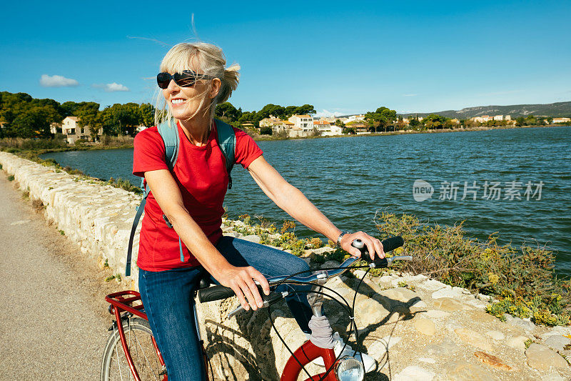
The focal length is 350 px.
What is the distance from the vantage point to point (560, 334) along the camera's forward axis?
10.0 feet

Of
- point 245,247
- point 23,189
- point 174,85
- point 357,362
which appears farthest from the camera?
point 23,189

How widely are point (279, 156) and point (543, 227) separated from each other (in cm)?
4100

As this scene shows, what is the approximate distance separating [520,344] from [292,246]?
2.97 metres

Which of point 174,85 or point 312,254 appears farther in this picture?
point 312,254

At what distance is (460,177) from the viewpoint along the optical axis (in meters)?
23.1

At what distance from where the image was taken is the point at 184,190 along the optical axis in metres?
2.15

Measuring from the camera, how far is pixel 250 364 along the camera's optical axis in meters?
3.11

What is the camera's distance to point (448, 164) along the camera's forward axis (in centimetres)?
3117

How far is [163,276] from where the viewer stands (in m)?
2.11

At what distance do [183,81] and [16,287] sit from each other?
559cm

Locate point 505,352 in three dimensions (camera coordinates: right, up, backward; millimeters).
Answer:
(1737, -1273, -2773)

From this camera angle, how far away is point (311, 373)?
2.13 metres

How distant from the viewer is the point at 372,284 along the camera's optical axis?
388 cm

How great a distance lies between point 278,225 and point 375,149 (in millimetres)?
49989

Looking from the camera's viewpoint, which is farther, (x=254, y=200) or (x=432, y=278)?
(x=254, y=200)

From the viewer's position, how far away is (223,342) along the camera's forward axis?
329 centimetres

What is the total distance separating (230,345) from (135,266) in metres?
2.14

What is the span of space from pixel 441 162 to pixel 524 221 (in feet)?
72.6

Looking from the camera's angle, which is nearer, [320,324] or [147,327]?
[320,324]

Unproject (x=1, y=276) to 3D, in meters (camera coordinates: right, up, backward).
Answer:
(-4.90, -1.48, -6.07)

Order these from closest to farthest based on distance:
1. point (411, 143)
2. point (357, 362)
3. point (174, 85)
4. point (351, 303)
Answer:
point (357, 362) → point (174, 85) → point (351, 303) → point (411, 143)

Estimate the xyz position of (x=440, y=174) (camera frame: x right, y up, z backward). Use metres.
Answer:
(11.31, 1.20, -25.61)
